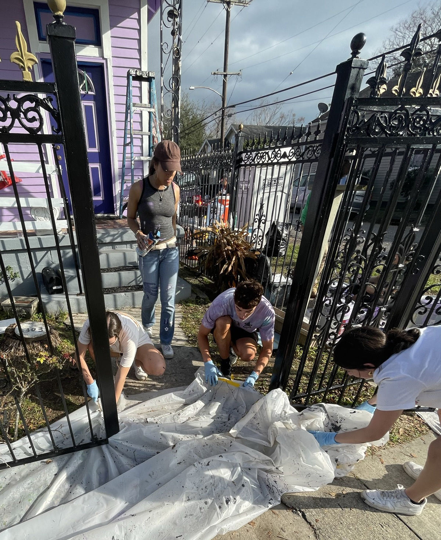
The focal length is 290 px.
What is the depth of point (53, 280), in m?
3.471
